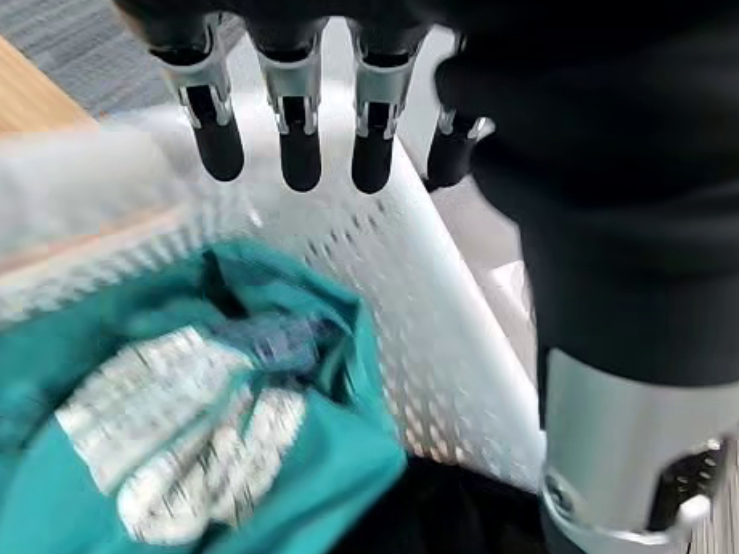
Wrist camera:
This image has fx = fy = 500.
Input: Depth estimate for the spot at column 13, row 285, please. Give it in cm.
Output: about 19.5 cm
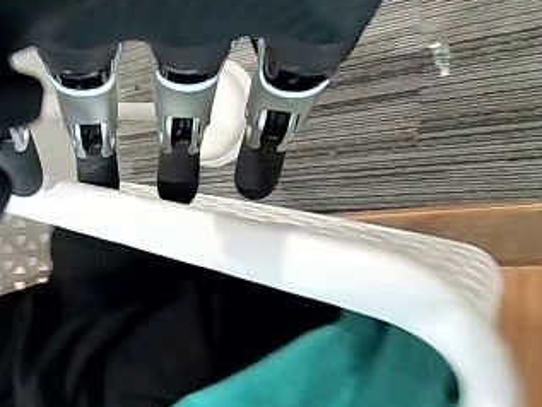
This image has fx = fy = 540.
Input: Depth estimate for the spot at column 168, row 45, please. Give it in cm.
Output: about 11.0 cm
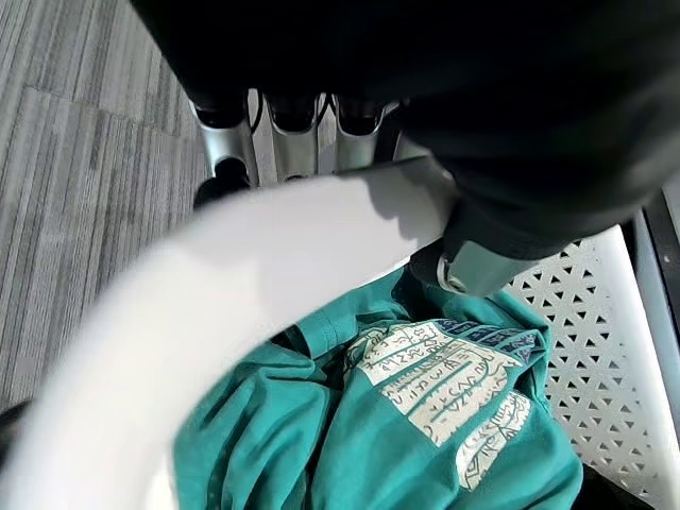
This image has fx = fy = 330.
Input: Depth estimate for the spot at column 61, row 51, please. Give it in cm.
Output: about 59.9 cm
